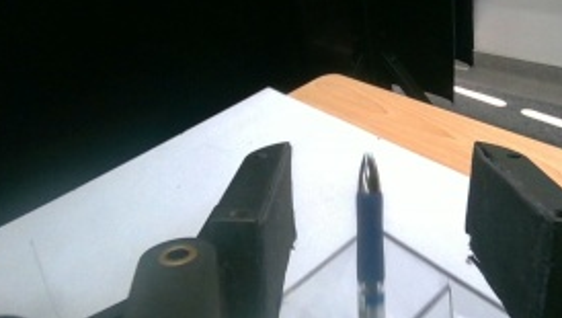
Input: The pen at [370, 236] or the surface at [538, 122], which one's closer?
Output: pen at [370, 236]
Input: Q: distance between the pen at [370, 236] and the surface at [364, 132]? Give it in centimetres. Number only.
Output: 27.0
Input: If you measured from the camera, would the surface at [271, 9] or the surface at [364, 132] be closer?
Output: surface at [364, 132]
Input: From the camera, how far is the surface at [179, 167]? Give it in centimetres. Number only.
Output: 46.8
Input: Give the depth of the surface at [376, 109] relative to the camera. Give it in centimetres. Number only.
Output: 50.1
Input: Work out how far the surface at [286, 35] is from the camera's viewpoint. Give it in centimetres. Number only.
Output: 125.4
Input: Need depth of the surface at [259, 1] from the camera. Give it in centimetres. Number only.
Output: 116.6
